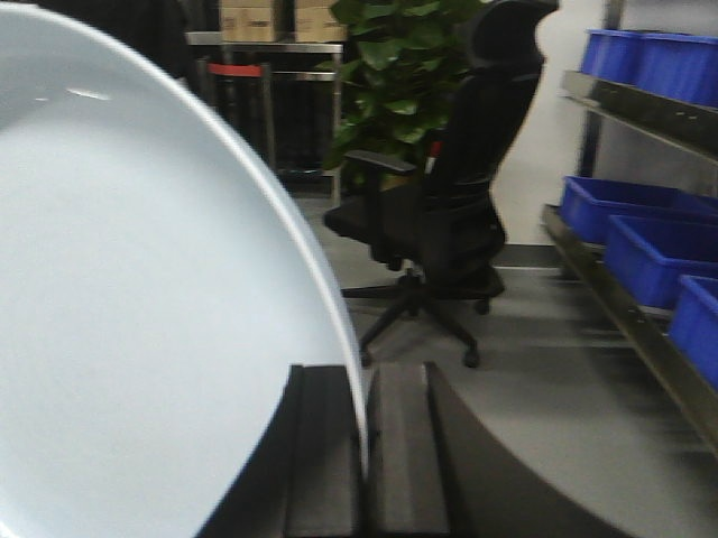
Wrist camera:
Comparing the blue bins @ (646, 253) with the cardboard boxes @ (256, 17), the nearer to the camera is the blue bins.
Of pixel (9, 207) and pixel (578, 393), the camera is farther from pixel (578, 393).
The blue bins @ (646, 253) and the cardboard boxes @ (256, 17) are 2245 mm apart.
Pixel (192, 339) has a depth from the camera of 143 mm.
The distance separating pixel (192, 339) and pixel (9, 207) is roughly 61 mm.
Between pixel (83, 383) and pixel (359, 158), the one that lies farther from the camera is pixel (359, 158).
